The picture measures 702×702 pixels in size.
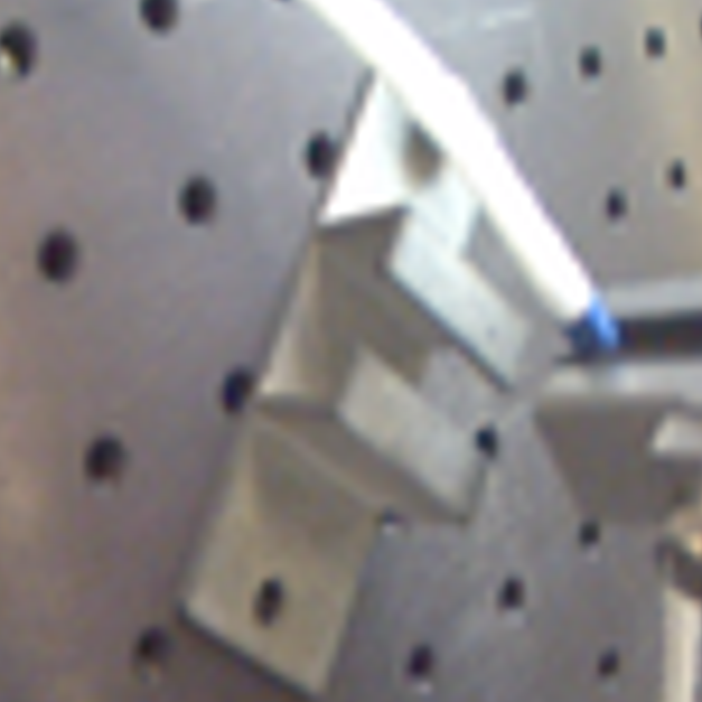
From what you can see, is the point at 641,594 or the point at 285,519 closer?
the point at 285,519

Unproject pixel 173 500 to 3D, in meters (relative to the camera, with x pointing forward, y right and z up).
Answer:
(0.153, -0.028, -0.018)

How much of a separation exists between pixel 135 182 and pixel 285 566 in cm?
5.3

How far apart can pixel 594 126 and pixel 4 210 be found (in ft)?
0.42

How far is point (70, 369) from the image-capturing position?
0.14 m

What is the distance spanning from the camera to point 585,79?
0.21 meters

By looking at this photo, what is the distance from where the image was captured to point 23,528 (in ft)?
0.46

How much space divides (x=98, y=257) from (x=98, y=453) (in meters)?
0.03

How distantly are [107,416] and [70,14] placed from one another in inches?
1.84

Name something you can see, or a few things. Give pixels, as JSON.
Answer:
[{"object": "cable", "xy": [500, 191]}]

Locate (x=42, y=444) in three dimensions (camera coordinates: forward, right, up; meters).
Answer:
(0.141, -0.046, -0.010)

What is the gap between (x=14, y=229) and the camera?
0.455 ft

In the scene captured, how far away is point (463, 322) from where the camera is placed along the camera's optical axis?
151mm

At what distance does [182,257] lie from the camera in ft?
0.51

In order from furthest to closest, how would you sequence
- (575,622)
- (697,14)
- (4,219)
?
(697,14) > (575,622) > (4,219)

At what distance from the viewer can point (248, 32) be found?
161 millimetres

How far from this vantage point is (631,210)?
0.22m

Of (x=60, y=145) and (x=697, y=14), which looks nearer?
(x=60, y=145)
